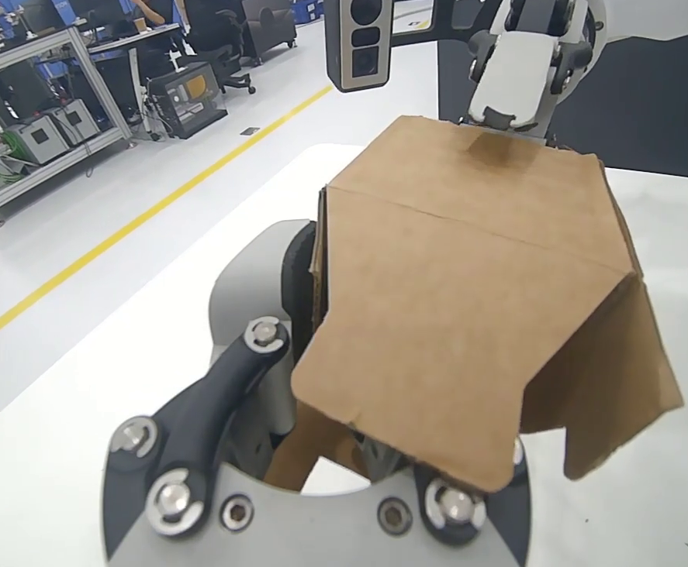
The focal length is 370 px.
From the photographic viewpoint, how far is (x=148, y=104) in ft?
8.57

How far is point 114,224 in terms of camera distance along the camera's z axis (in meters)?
1.90

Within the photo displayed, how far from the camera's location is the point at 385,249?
93 millimetres

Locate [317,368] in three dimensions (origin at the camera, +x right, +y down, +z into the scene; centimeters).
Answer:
(-0.5, 1.7, 7.6)

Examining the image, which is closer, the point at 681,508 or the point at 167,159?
the point at 681,508

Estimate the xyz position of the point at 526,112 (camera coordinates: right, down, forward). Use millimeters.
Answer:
(64, -60, 128)

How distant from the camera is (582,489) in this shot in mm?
242

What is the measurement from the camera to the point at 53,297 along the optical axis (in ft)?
5.07

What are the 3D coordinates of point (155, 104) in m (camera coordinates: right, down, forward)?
(-1.390, -1.324, 2.513)

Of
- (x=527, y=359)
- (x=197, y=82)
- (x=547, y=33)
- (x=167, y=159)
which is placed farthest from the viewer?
(x=197, y=82)

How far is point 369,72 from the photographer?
0.22 m

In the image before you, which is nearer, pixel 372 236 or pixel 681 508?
pixel 372 236

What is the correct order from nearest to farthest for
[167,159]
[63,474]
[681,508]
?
[681,508] < [63,474] < [167,159]

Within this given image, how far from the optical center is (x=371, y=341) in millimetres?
79

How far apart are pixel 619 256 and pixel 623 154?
1.09 metres

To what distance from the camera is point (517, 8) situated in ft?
0.50

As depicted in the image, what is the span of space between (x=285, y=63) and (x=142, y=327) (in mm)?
4107

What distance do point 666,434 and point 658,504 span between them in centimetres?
4.9

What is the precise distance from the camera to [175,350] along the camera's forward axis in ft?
1.25

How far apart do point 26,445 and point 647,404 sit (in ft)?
1.51

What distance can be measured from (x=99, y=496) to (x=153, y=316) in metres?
0.19

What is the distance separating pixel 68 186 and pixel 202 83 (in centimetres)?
126.3

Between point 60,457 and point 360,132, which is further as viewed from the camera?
point 360,132
